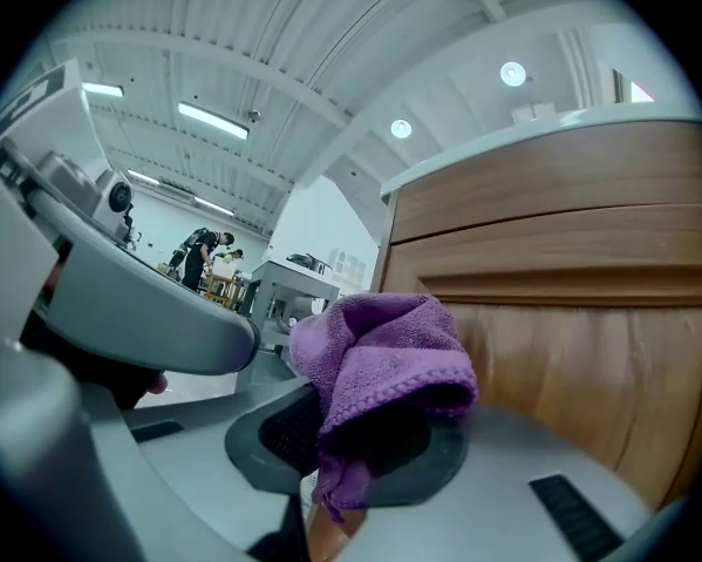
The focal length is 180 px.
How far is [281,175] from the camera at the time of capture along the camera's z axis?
3100 millimetres

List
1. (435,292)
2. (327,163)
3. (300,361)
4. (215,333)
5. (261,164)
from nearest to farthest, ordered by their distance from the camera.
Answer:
(215,333) < (300,361) < (435,292) < (327,163) < (261,164)

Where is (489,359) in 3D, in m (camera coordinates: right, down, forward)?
(0.079, 0.044, 0.080)

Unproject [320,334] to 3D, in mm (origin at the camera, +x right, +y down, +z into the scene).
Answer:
(-17, 30, 96)

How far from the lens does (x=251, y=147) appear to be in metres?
2.384

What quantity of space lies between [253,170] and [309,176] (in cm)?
116.4

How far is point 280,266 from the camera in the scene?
2.482 ft

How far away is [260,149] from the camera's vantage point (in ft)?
8.043

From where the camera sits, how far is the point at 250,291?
1.207m

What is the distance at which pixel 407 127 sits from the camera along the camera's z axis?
3.300 meters

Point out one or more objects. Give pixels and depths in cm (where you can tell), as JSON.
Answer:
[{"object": "cloth", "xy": [386, 363], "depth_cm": 7.1}, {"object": "wooden door panel", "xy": [578, 363]}]

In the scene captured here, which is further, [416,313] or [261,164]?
[261,164]

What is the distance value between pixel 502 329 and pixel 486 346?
13mm

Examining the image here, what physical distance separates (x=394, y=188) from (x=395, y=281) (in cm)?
11.5

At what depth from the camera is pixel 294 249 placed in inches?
126.75

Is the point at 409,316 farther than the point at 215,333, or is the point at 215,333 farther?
the point at 409,316

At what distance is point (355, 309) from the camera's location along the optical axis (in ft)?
0.324

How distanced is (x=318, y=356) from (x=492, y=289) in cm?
10.7
